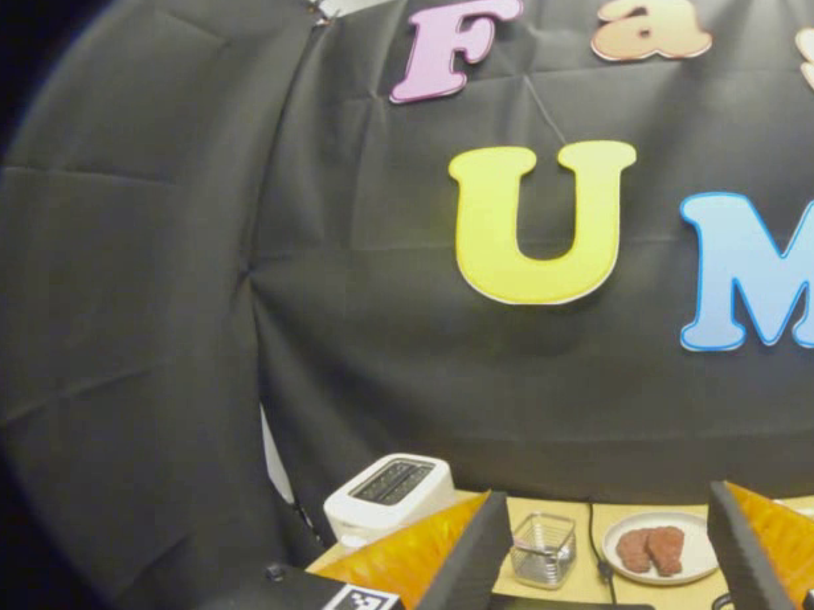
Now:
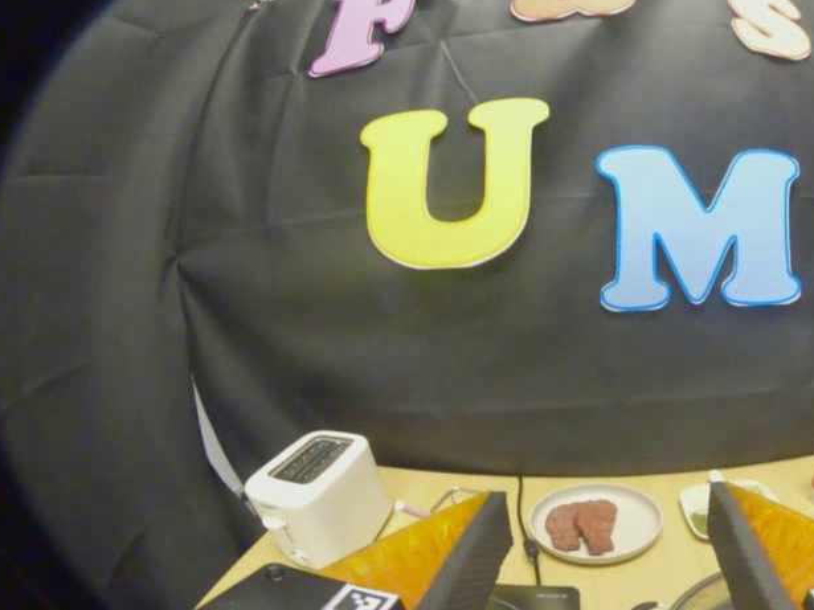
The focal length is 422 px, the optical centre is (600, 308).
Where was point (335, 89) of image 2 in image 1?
[418, 117]
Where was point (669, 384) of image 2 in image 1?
[740, 419]
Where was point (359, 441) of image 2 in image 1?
[440, 465]
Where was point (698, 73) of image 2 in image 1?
[772, 118]
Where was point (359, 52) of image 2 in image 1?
[441, 81]
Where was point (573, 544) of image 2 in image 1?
[644, 566]
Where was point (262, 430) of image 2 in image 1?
[329, 447]
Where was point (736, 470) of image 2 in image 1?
[798, 499]
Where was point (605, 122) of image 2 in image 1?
[687, 166]
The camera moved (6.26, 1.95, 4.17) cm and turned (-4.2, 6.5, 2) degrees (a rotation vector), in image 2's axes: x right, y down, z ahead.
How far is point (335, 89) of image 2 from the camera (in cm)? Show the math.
Match in image 1: (418, 117)
Lens distortion: too large to triangulate
Estimated depth ≈ 65.2 cm
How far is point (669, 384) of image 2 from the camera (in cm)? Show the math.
Match in image 1: (740, 419)
Lens distortion: too large to triangulate
Estimated depth ≈ 76.5 cm
